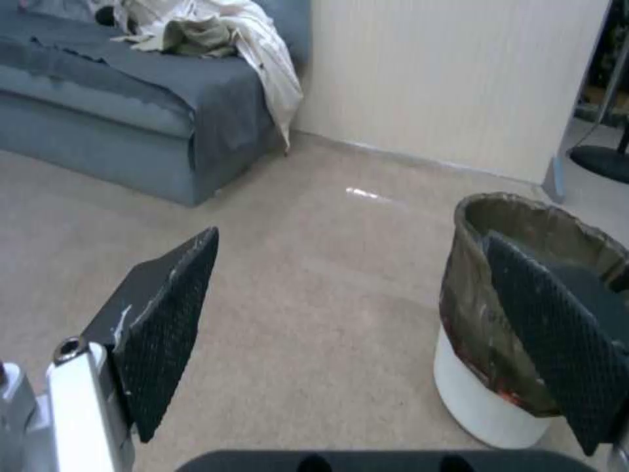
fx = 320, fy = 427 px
Along the camera's viewing axis, the trash can at [498, 340] is 45.2 centimetres out.
Along the camera's viewing axis, the spot at [238, 124] is 103.8 centimetres out.
Along the camera's viewing axis, the spot at [95, 145] is 99.6 centimetres out.
Along the camera's viewing axis, the spot at [453, 180] is 137.1 centimetres out.
Along the camera's viewing axis, the spot at [96, 181] is 102.1 centimetres out.
Along the camera's viewing axis, the spot at [239, 250] is 84.1 centimetres out.
